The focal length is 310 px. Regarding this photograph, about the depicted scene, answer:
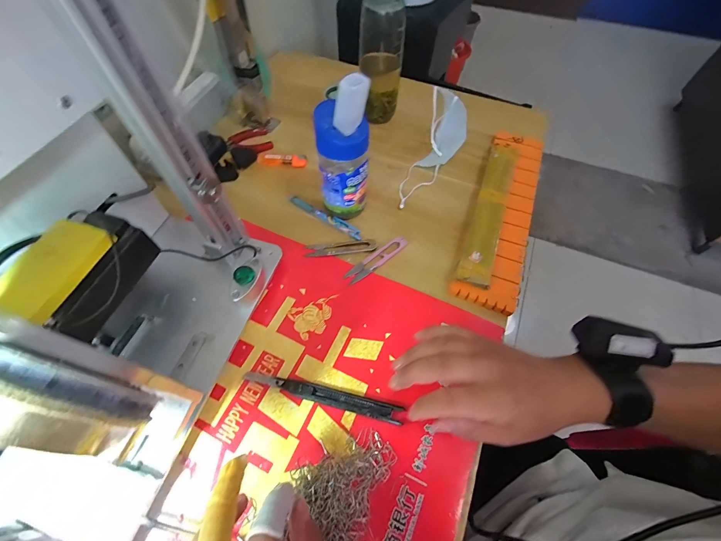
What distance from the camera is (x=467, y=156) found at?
1.764 ft

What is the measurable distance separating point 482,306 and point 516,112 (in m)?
0.453

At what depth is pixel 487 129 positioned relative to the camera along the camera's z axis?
0.608m

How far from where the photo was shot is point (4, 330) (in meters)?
0.151

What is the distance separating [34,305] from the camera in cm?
23.9

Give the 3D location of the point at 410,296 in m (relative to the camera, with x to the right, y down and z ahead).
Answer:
(0.064, 0.034, 0.395)

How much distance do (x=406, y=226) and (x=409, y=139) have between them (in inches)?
7.96

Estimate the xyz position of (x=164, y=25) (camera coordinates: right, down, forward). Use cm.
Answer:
(-30.4, -38.0, 47.7)

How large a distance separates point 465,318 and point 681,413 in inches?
8.13

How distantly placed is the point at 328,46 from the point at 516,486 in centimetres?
110.9

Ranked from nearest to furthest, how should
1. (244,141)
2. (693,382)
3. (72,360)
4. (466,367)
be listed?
(72,360) → (466,367) → (693,382) → (244,141)

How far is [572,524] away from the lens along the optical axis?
0.323 metres

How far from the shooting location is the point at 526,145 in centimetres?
52.7

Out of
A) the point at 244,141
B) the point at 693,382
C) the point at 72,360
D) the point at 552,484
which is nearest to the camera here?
the point at 72,360

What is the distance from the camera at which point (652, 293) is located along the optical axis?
1.169m

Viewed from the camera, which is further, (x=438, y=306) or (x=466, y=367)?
(x=438, y=306)

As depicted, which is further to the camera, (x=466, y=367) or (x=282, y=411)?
(x=282, y=411)

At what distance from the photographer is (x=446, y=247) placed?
0.445m

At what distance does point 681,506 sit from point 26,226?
67.6cm

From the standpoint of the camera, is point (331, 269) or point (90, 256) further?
point (331, 269)

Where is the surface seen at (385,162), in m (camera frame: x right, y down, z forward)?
(0.044, -0.184, 0.525)

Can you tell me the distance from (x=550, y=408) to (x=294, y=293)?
0.293 metres

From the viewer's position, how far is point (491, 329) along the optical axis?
38.0 centimetres
